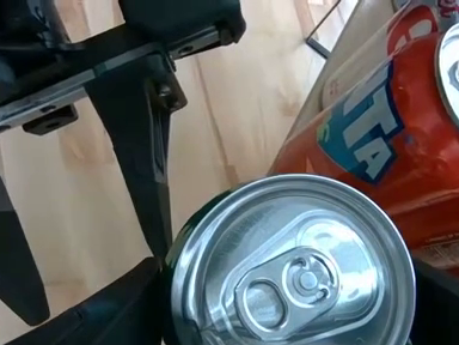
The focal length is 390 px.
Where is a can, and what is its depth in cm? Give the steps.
Pixel: (289, 265)
Opposite edges: (171, 298), (414, 298)
Span in pixels = 414 − 171 = 243 px
Real span ≈ 5.6 cm
Distance = focal length × real span ÷ span in pixels = 390 × 5.6 ÷ 243 = 9.0 cm
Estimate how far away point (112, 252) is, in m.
0.33
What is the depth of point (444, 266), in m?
0.22
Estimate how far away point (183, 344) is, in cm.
8.3
